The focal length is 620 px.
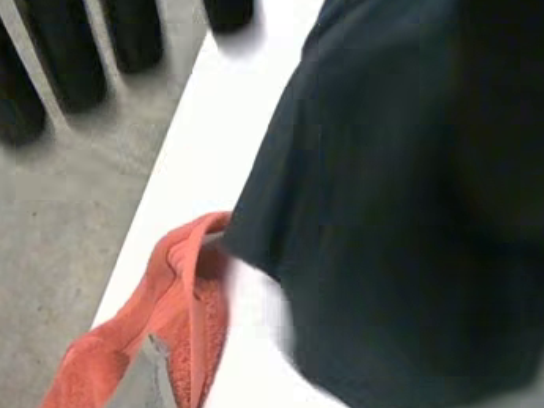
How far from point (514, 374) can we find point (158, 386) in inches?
7.04

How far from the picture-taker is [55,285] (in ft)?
1.81

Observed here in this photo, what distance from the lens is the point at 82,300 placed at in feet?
1.85

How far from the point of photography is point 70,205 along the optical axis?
0.56 meters

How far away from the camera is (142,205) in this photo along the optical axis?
0.57 meters

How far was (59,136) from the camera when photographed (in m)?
0.56

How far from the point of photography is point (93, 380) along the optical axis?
0.38m

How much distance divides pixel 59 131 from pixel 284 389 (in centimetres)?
40.0

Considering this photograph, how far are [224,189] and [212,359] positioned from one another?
0.13m

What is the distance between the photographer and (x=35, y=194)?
21.55 inches

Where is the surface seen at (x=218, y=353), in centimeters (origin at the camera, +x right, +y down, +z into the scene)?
(-2.7, 7.4, 30.4)

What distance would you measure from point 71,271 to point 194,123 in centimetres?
18.0

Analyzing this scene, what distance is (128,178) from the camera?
59.1 cm

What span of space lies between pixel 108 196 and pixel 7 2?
0.20 m

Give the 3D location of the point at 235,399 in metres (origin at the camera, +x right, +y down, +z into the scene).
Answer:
(-0.017, 0.088, 0.277)

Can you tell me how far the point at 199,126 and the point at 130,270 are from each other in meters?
0.14

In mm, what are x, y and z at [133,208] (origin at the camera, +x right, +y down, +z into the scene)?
(-135, 5, 591)

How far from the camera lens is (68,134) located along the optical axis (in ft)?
1.86
